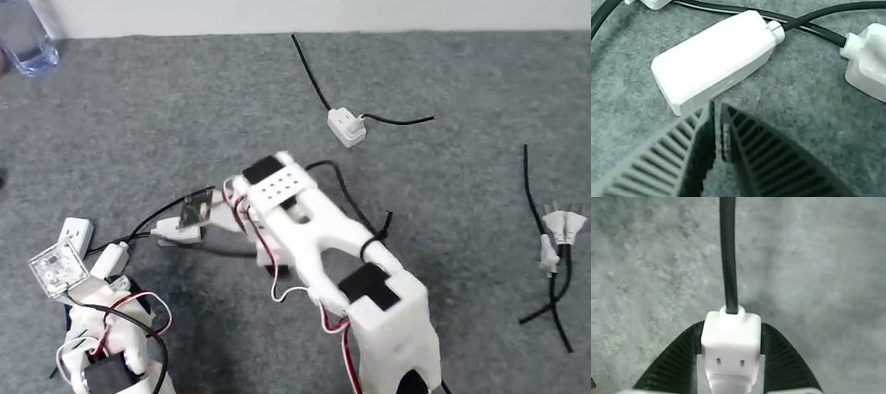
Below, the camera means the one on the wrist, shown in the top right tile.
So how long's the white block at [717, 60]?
4.2 centimetres
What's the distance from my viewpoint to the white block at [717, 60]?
12.6 centimetres
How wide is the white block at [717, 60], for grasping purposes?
2.3 centimetres
